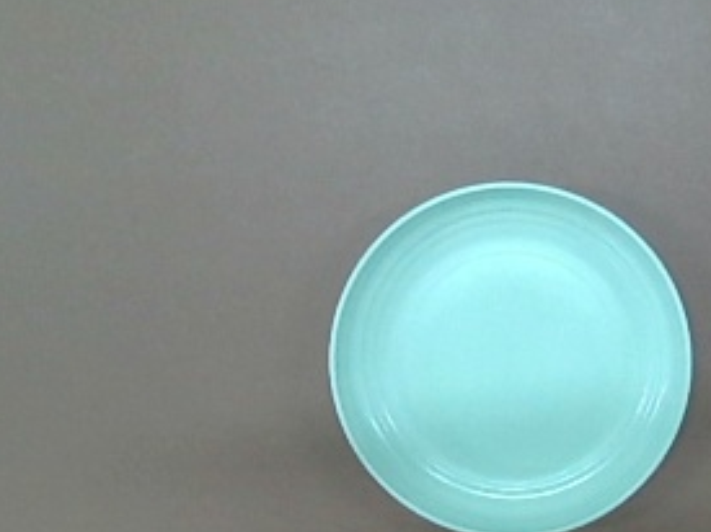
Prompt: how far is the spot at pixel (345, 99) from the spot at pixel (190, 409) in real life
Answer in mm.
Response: 197

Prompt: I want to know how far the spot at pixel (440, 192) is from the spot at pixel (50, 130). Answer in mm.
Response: 218

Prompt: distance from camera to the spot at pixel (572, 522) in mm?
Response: 534

